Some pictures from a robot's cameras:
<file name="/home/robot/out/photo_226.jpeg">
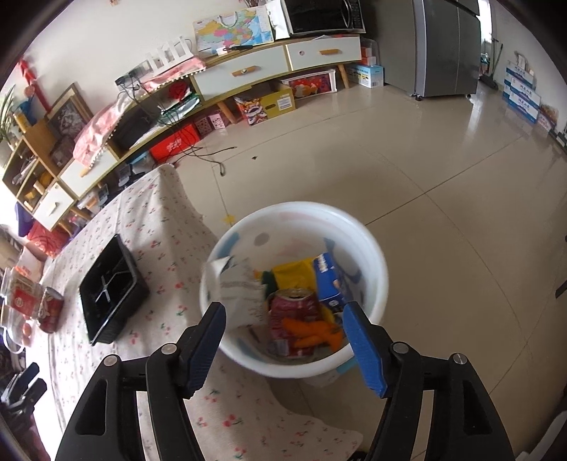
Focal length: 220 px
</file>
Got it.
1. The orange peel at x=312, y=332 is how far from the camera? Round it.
10 in
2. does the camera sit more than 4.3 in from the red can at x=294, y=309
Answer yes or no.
yes
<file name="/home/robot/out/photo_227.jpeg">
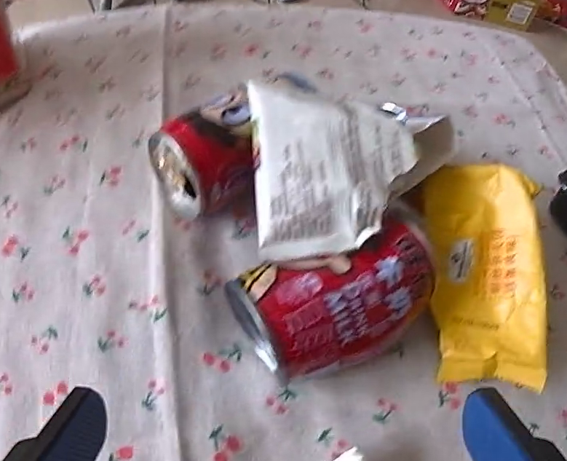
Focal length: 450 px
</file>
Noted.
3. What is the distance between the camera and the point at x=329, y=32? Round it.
14 in
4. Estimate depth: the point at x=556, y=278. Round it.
10 in
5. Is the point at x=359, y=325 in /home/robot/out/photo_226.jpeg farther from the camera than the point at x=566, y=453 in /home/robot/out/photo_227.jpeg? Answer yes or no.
no
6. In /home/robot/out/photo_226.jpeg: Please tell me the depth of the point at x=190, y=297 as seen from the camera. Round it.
9 in
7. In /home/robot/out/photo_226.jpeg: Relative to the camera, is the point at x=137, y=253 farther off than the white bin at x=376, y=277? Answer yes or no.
yes
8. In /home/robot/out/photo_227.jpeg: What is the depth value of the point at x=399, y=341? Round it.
8 in
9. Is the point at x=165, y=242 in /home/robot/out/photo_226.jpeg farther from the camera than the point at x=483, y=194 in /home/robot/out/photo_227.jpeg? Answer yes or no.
yes
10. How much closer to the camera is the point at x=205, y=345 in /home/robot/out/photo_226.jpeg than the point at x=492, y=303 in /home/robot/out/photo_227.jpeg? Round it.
5 in
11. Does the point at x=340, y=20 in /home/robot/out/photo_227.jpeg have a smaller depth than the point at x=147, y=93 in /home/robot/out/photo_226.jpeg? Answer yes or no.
yes
